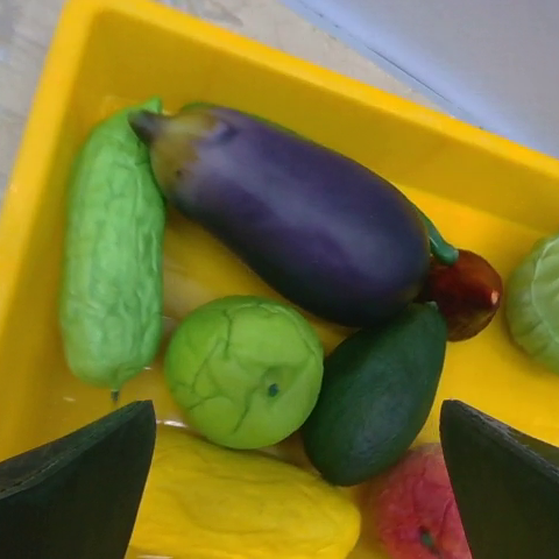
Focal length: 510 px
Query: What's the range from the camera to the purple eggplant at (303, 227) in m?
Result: Looks like 0.211 metres.
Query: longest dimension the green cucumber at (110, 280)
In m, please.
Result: Somewhere around 0.116 metres.
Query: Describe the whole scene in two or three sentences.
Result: A yellow bin holds an assortment of fruit and vegetable shapes, including a purple eggplant, a dark green avocado-like item, and other green, yellow and red pieces. Two dark gripper fingers reach in from the lower corners of the view. A pale surface shows outside the bin.
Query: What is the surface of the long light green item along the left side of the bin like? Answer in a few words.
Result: Bumpy and wrinkled
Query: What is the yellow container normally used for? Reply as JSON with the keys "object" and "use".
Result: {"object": "yellow container", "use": "holding and carrying items"}
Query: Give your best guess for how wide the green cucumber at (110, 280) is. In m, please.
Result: I'd say 0.038 metres.
